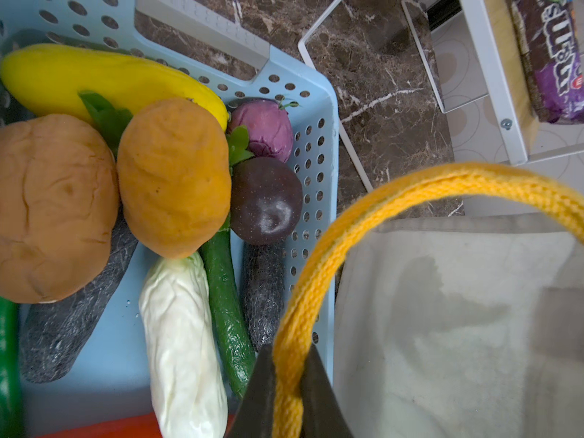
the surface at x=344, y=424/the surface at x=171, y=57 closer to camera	The surface at x=344, y=424
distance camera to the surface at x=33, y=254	103 millimetres
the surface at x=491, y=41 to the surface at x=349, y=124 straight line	166 millimetres
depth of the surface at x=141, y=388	176 millimetres
